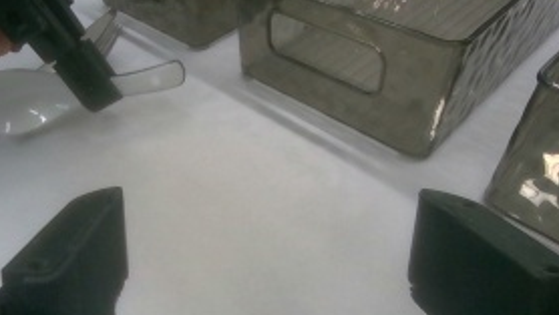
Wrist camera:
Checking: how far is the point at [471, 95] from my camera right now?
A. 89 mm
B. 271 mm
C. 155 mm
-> B.
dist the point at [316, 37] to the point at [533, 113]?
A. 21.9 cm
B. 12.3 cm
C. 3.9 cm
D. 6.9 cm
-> B.
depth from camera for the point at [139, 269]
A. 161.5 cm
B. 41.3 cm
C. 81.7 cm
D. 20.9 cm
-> D.
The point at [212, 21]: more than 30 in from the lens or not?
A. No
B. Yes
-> A.
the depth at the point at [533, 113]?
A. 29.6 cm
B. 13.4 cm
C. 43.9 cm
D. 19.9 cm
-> D.
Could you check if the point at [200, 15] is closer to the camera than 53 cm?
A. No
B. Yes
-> B.
